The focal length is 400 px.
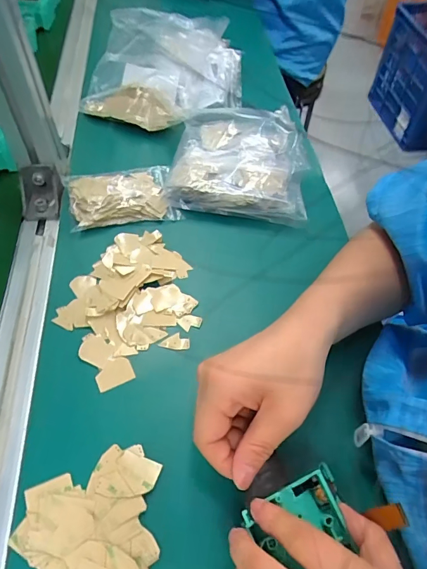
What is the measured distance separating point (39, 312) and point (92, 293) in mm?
49

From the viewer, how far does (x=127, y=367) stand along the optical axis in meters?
0.331

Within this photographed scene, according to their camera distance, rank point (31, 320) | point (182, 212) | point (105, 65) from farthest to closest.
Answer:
1. point (105, 65)
2. point (182, 212)
3. point (31, 320)

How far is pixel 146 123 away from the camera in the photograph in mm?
496

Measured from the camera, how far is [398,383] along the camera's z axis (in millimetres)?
290

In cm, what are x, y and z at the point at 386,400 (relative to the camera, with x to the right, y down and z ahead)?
(11.2, 7.4, 25.9)

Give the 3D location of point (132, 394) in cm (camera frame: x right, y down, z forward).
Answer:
(-6.4, 8.7, 31.9)

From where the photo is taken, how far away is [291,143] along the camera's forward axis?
0.456 m

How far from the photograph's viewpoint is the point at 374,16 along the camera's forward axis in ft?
5.782

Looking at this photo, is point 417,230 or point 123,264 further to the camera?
point 123,264

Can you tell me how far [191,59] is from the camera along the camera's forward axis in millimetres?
520

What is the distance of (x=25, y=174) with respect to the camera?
16.68 inches

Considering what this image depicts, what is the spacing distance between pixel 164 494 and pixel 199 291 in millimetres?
173

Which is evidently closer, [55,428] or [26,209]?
[55,428]

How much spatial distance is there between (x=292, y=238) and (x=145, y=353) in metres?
0.195

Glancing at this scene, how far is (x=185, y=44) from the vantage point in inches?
19.61

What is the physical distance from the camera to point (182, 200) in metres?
0.427

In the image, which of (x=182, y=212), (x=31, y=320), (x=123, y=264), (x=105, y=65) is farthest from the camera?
(x=105, y=65)

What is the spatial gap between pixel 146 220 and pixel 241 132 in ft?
0.512

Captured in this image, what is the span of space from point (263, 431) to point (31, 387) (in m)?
0.193

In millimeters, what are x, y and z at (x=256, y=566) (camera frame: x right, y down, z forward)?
(21, 137, 195)

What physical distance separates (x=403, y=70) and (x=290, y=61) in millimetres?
879
